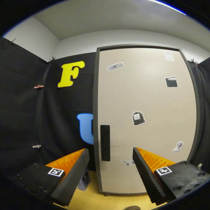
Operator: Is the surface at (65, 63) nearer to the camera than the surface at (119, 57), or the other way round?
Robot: Depth-wise, of the surface at (119, 57) and the surface at (65, 63), the nearer is the surface at (119, 57).
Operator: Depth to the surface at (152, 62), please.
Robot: The estimated depth of the surface at (152, 62) from the camera is 11.4in.
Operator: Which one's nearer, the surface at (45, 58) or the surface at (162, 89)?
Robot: Looking at the surface at (45, 58) and the surface at (162, 89), what sits nearer the lens is the surface at (162, 89).
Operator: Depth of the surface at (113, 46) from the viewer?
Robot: The camera depth at the surface at (113, 46) is 13.0in.
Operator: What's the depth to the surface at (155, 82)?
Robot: The z-distance from the camera to the surface at (155, 82) is 11.2in.
